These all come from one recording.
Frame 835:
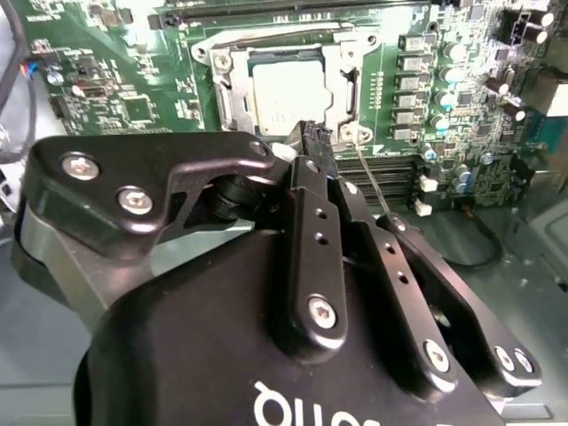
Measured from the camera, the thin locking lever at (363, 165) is 23.4 cm away.
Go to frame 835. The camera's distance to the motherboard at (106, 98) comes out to 21.1 cm.
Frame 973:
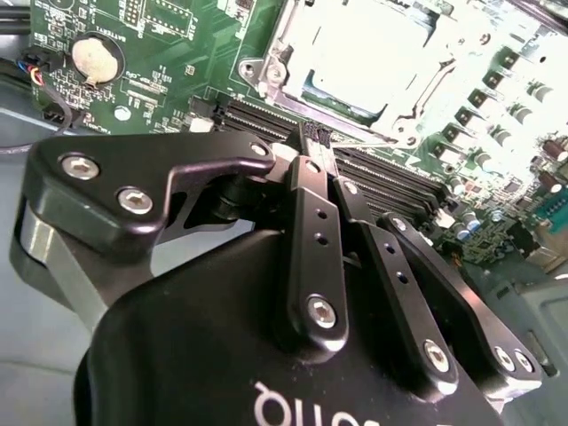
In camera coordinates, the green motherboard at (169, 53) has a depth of 16.3 cm.
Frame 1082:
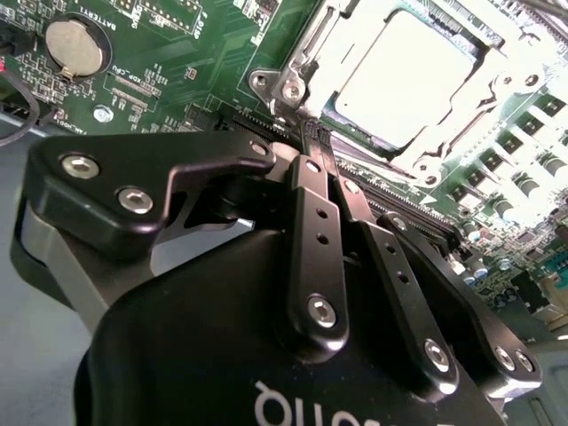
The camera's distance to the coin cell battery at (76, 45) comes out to 12.9 cm.
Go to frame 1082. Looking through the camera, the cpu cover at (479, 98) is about 14.0 cm away.
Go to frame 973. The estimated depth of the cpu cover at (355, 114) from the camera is 18.0 cm.
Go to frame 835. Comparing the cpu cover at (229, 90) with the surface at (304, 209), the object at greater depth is the cpu cover at (229, 90).
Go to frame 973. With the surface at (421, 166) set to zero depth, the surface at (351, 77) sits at -4.0 cm.
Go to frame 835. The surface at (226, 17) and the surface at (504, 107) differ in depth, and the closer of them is the surface at (226, 17).
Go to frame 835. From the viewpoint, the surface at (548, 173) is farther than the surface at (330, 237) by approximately 11.8 cm.
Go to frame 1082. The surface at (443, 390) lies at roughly 7.0 cm from the camera.
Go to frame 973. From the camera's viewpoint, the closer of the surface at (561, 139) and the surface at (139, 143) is the surface at (139, 143).
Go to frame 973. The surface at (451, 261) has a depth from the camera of 23.2 cm.
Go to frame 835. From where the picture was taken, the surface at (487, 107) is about 21.2 cm away.
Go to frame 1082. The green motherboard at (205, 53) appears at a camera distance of 13.6 cm.
